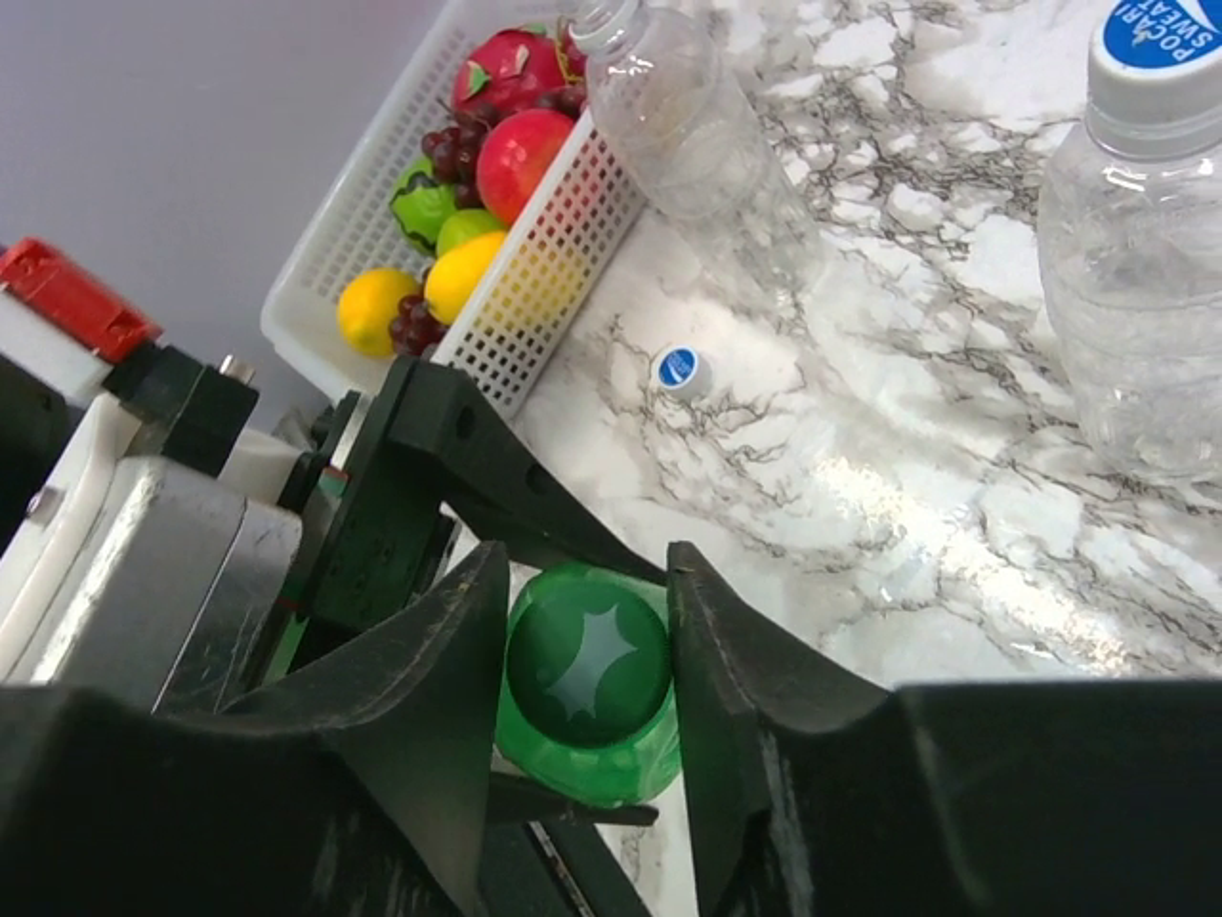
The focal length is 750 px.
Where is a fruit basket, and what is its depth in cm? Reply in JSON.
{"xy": [583, 209], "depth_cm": 48.4}
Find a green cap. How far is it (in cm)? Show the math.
Location: (587, 660)
Edges: (588, 581), (588, 746)
Span in the image = 746 - 581 = 165 px
Actual span: about 2.8 cm
Depth = focal length * actual span / span in the image = 750 * 2.8 / 165 = 12.7 cm
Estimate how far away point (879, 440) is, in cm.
37.8
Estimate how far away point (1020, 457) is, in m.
0.34
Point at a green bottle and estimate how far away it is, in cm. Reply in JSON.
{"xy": [587, 725], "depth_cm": 12.8}
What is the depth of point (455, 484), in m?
0.18
